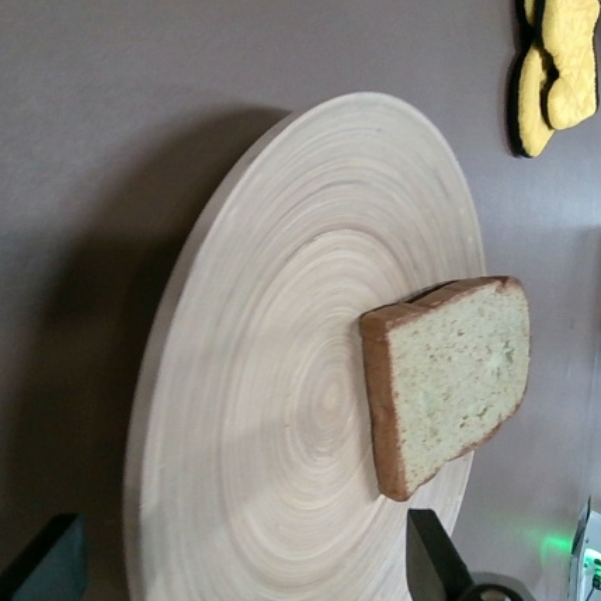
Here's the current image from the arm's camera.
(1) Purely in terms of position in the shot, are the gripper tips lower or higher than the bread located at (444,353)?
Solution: lower
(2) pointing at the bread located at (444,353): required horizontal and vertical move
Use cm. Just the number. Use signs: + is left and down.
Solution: -10.7, -2.6
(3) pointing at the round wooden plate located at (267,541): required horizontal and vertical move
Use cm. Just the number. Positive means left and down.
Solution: -0.3, 4.9
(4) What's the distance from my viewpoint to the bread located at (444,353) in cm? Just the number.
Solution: 32.4
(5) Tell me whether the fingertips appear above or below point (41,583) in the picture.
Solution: above
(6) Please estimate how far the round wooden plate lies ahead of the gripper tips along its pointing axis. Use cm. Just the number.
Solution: 8.2
